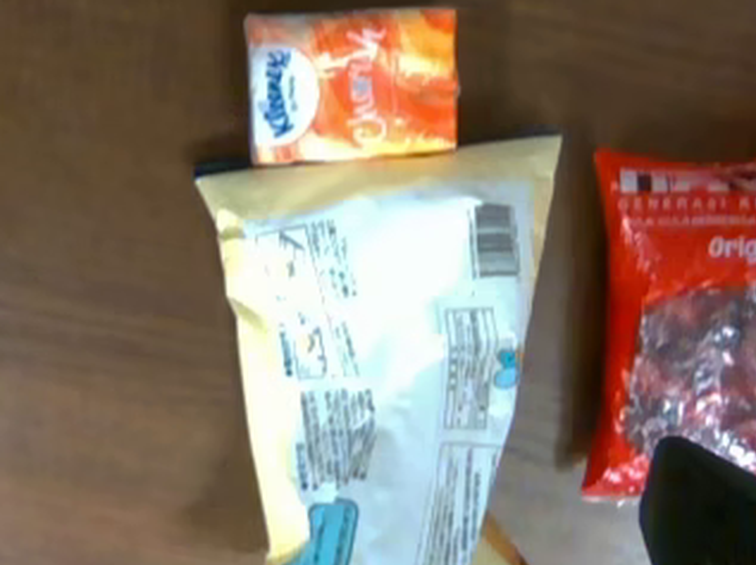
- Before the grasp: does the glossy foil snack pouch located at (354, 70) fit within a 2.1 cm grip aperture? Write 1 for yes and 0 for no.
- 0
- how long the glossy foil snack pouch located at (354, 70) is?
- 7.2 cm.
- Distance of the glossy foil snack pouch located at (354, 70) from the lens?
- 26.9 cm.
